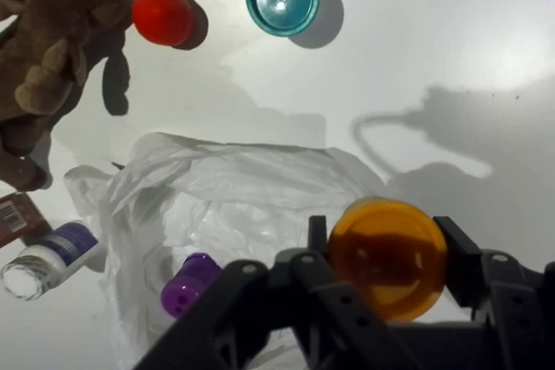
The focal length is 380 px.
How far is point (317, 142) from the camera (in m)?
0.35
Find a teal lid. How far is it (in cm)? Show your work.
Pixel: (283, 17)
Edge pixels: (252, 18), (313, 18)
Size in pixels = 313 − 252 = 61 px
Real size ≈ 4.2 cm
Distance = focal length × real size / size in pixels = 380 × 4.2 / 61 = 26.2 cm
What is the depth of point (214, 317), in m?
0.10
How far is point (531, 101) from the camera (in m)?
0.31
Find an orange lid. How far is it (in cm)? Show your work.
Pixel: (386, 242)
Edge pixels: (345, 212), (438, 297)
Size in pixels = √((438 − 345)² + (297 − 212)²) = 126 px
Real size ≈ 4.9 cm
Distance = focal length × real size / size in pixels = 380 × 4.9 / 126 = 14.8 cm
